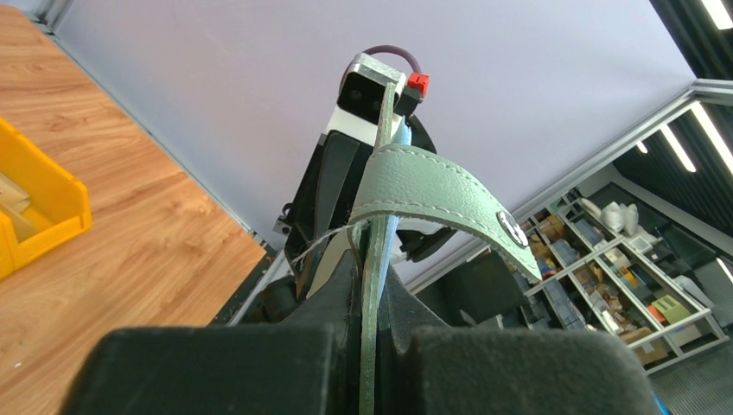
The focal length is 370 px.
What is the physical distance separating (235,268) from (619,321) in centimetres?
479.6

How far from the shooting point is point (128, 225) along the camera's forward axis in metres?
0.633

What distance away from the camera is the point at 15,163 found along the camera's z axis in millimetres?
506

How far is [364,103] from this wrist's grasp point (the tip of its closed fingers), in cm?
16.5

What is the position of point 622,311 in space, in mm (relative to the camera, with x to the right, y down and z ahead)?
(2897, 1164, 4286)

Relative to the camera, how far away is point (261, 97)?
842 millimetres

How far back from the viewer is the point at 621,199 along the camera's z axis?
5613 mm

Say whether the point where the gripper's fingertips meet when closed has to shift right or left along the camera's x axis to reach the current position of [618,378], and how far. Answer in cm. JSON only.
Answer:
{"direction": "right", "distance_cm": 2.1}

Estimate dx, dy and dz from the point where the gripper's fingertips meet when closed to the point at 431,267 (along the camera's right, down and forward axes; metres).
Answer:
(0.149, 0.124, 0.797)

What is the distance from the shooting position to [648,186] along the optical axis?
5342 millimetres

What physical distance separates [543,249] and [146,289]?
624.8cm

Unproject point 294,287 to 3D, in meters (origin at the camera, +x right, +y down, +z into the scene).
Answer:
(-0.133, 0.128, 0.628)

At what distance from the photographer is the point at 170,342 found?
0.033 metres

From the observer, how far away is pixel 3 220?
1.361 ft

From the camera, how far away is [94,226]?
1.913ft

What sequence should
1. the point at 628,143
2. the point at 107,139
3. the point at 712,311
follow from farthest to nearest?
1. the point at 712,311
2. the point at 628,143
3. the point at 107,139

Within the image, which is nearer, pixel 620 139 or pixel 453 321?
pixel 620 139

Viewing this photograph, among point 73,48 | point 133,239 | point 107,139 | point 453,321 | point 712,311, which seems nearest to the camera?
point 133,239

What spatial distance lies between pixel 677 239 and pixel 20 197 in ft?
19.644

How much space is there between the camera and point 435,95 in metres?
0.803

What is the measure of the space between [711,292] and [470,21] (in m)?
4.909

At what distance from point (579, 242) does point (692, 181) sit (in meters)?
1.597

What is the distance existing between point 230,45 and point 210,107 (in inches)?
5.84

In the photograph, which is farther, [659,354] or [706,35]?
[659,354]

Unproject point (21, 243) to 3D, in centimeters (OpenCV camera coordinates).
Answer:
(-42.2, 3.8, 44.2)

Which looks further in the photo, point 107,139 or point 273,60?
point 273,60

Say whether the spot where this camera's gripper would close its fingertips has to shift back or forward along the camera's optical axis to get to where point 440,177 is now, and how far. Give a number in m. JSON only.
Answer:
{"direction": "back", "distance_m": 0.053}
